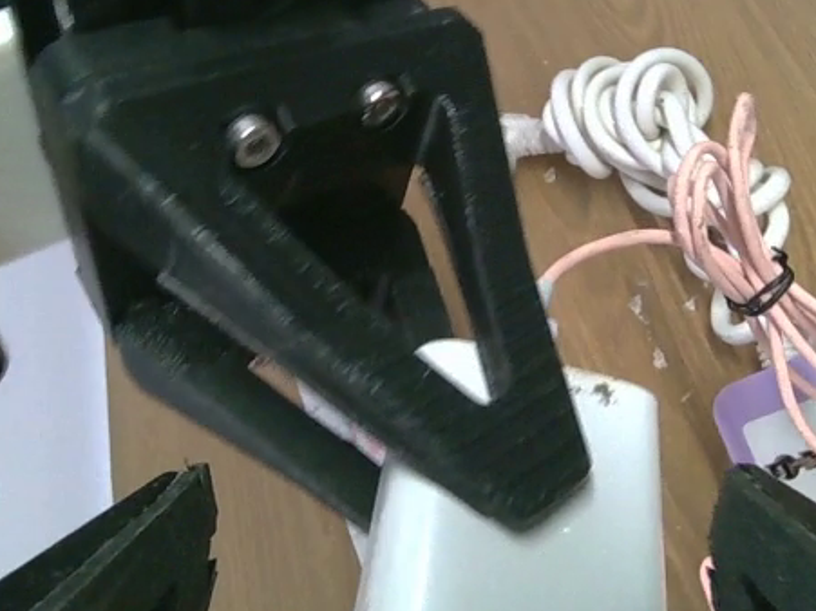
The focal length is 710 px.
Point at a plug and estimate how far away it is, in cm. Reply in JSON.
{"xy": [559, 602], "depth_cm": 9.1}
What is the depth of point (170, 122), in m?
0.09
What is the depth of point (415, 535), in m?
0.09
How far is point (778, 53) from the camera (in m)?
0.29
